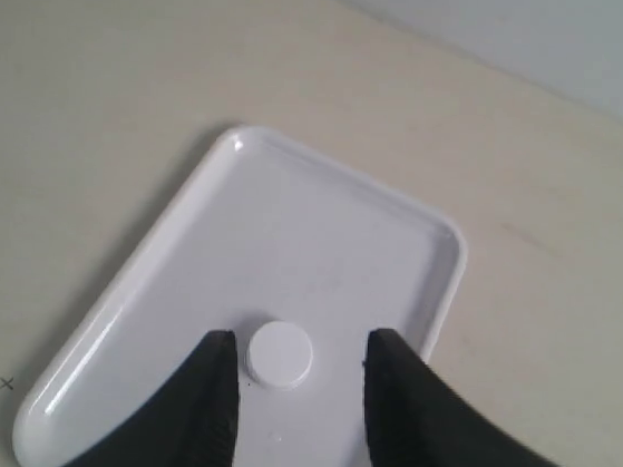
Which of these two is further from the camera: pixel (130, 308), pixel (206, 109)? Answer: Pixel (206, 109)
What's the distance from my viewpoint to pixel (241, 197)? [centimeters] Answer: 38.1 cm
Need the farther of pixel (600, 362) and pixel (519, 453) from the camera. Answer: Pixel (600, 362)
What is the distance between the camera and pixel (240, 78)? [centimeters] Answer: 42.5 cm
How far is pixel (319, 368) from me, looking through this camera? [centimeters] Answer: 33.6 cm
